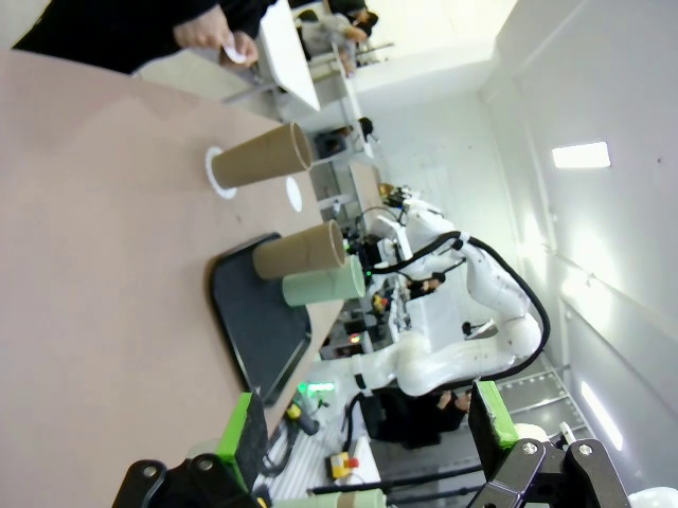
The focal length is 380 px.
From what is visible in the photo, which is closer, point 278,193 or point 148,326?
point 148,326

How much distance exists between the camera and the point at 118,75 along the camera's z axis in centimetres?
41.8

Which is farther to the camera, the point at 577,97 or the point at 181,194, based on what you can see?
the point at 577,97

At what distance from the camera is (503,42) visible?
3.262m

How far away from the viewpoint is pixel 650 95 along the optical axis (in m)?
1.516

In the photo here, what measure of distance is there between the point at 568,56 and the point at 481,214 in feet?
9.766

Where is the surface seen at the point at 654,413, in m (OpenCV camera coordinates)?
(2.344, 1.132, 2.013)

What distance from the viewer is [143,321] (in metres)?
0.401

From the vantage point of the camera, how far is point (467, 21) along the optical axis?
3.736m

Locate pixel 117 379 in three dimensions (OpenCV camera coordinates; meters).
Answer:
(-0.226, 0.121, 0.338)

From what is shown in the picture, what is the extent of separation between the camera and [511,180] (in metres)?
4.642

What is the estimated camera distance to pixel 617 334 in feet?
8.470

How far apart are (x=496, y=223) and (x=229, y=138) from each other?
496.6 centimetres

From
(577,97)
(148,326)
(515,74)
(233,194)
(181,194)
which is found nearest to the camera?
(148,326)

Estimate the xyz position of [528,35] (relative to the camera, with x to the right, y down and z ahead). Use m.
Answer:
(1.651, -1.970, 2.688)

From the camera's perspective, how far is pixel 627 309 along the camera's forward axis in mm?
2367

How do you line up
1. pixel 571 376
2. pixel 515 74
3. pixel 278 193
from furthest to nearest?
1. pixel 571 376
2. pixel 515 74
3. pixel 278 193

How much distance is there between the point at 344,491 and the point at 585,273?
3.199 m

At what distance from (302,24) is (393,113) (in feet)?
7.379

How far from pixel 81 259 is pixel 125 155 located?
0.531 ft

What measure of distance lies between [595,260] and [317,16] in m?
3.408

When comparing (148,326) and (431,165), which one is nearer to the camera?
(148,326)

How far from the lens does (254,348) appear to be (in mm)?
632
